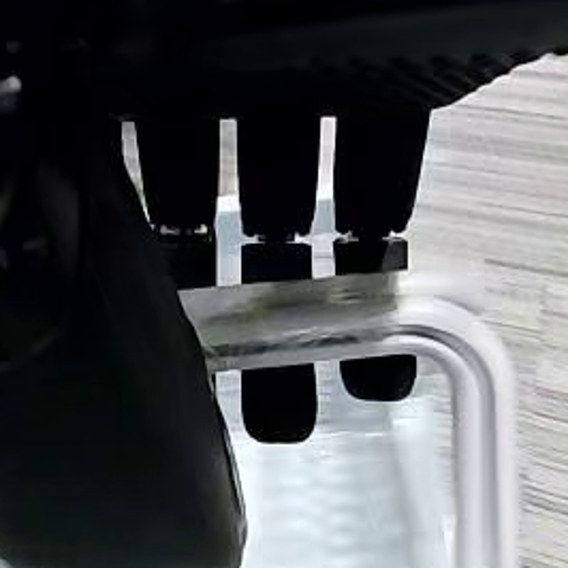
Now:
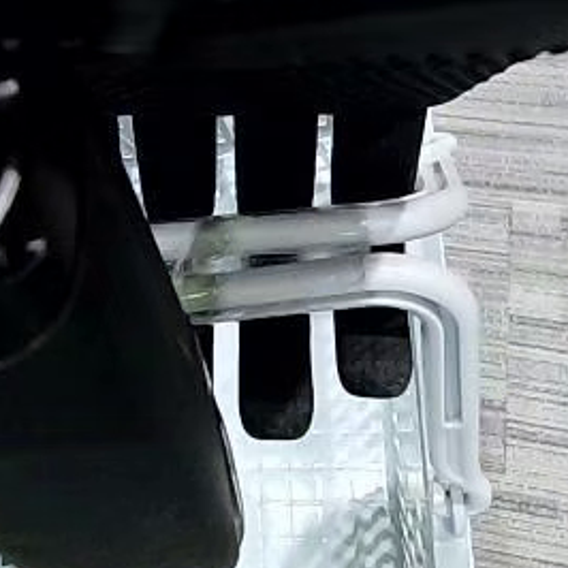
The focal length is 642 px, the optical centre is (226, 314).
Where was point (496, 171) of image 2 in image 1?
[531, 256]
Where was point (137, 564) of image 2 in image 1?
on the gripper
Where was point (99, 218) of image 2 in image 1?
on the gripper
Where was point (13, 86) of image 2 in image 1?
on the gripper
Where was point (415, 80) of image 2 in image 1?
on the gripper
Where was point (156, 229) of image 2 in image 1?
on the gripper
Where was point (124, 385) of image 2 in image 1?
on the gripper
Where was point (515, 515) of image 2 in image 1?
out of view
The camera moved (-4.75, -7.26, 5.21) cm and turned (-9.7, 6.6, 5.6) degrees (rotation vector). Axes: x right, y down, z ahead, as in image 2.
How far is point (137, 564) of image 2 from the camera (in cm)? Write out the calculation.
In image 1: it moves with the camera, so can't triangulate
Estimated depth ≈ 9.2 cm
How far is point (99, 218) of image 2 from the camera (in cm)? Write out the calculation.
In image 1: it moves with the camera, so can't triangulate
Estimated depth ≈ 6.3 cm
